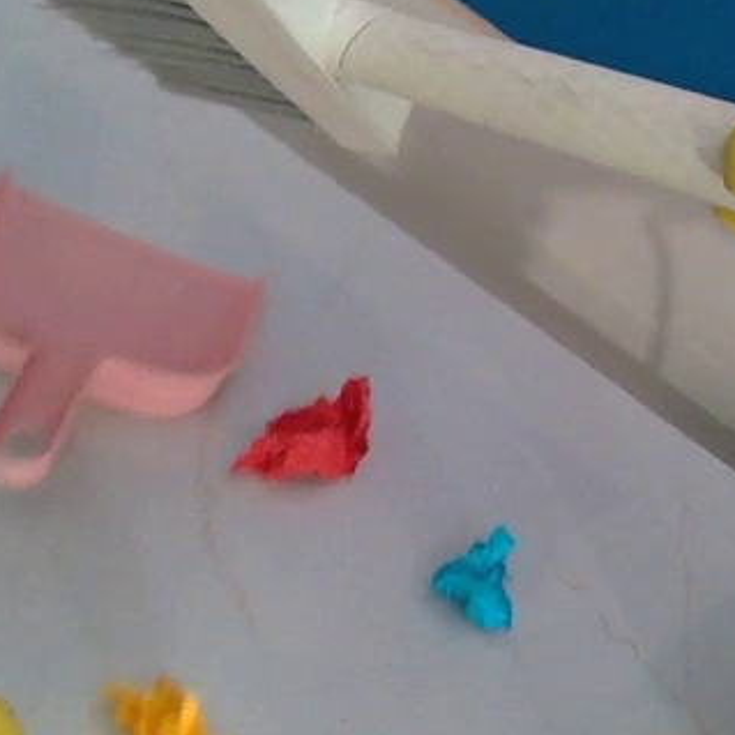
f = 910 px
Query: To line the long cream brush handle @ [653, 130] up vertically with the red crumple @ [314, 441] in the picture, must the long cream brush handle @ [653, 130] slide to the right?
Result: no
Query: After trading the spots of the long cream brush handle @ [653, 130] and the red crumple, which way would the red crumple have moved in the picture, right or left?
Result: right
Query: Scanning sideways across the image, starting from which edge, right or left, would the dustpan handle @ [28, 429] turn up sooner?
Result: left
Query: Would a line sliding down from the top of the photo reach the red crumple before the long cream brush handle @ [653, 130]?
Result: no
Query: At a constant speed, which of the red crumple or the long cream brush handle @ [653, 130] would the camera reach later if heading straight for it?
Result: the red crumple
